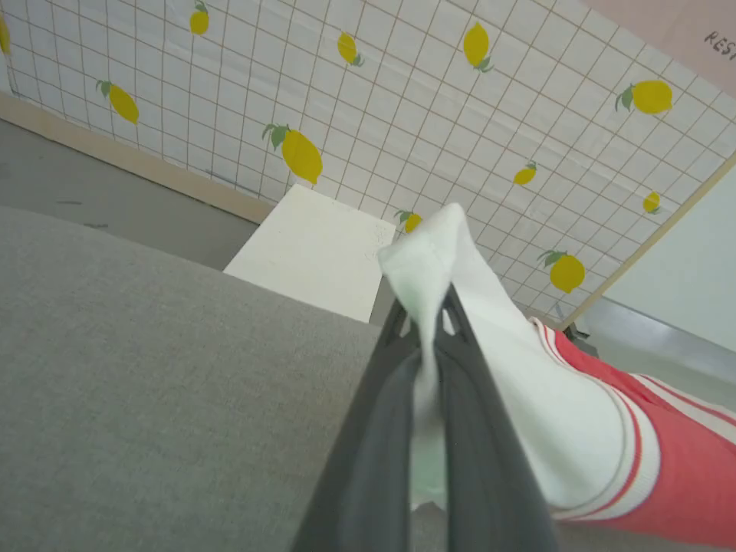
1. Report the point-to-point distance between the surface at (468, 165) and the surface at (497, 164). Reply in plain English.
roughly 5.4 cm
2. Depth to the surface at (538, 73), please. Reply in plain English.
About 55.2 cm.
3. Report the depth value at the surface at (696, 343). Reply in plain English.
110.2 cm, roughly.
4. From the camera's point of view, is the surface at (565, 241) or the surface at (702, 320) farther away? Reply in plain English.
The surface at (702, 320) is the farther one.
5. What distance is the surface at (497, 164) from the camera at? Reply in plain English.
Depth: 65.9 cm.
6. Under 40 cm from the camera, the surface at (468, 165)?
no
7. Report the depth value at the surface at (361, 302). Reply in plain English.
Maybe 61.4 cm.
